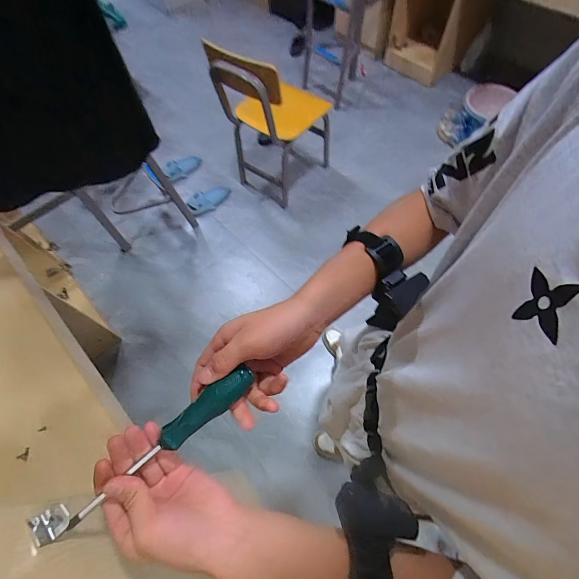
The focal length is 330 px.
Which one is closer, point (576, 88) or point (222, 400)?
point (576, 88)

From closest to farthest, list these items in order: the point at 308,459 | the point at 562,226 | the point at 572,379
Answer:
1. the point at 572,379
2. the point at 562,226
3. the point at 308,459

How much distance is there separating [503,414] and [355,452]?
337mm

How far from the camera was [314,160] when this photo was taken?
1.763 meters

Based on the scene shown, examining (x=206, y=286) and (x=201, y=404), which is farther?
(x=206, y=286)

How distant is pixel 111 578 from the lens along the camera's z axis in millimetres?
290

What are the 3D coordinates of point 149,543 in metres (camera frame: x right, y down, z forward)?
(-0.110, 0.199, 0.255)

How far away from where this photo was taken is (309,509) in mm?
1131

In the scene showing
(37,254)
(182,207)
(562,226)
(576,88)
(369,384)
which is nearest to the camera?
(562,226)

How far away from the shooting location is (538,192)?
0.213m

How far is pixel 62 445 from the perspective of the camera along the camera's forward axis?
599mm

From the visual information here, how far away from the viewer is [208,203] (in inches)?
68.29

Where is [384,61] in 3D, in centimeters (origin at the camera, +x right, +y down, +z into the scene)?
(64.4, -154.5, 220.6)

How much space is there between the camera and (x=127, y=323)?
1.488 m

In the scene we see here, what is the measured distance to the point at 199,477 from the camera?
1.014ft

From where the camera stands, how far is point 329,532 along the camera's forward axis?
0.293m

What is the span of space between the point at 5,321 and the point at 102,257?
3.400 ft

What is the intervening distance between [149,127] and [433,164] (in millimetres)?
1801

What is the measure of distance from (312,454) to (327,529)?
1029mm

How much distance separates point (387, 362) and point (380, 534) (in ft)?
0.647

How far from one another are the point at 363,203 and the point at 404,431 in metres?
1.600

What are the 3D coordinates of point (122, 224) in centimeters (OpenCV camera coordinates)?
(-82.5, -32.1, 160.9)

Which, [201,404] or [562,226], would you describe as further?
[201,404]
